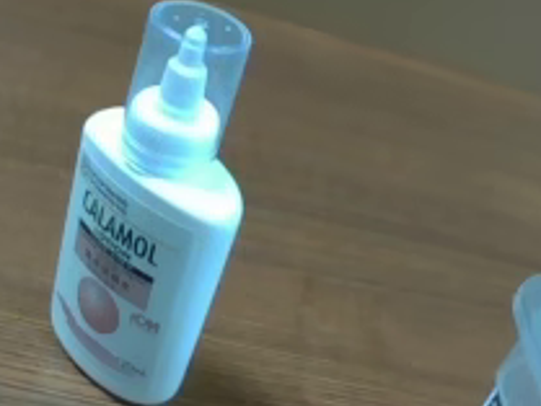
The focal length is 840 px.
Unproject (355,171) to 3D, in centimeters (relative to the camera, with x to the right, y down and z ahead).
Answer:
(4.8, -1.7, 48.4)

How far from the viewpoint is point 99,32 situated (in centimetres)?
52.3

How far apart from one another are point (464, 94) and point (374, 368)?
316 mm

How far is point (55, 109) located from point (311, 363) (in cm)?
19.6

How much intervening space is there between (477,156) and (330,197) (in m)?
0.139

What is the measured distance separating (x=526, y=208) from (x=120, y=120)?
1.050 ft

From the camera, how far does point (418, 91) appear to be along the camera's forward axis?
0.594 metres

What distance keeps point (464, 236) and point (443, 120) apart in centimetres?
13.2

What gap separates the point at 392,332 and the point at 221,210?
154mm

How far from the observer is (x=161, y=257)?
258mm

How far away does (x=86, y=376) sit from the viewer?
1.000 ft

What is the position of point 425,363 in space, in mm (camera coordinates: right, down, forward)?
(68, 71, 369)

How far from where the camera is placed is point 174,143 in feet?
0.804

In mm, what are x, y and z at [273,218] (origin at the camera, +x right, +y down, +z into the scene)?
(1, 8, 421)

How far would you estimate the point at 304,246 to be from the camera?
0.411 m

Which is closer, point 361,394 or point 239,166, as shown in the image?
point 361,394

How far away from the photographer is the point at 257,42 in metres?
0.580

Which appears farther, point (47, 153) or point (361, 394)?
point (47, 153)

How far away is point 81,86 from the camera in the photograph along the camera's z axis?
46.6cm

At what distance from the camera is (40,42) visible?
0.492m

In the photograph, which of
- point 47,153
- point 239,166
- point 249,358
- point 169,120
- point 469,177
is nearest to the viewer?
point 169,120

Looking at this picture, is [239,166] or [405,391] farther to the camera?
[239,166]

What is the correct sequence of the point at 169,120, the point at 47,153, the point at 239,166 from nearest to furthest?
the point at 169,120 → the point at 47,153 → the point at 239,166
